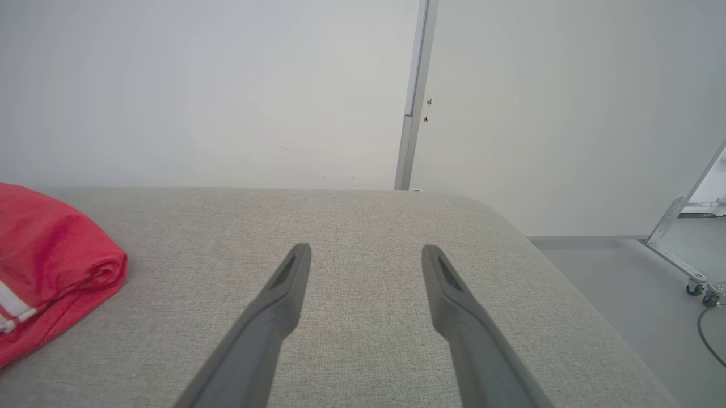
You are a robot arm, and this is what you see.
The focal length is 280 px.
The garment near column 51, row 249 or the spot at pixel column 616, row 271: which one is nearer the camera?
garment near column 51, row 249
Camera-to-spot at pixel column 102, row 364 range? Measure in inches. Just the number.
7
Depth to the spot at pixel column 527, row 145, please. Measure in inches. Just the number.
30
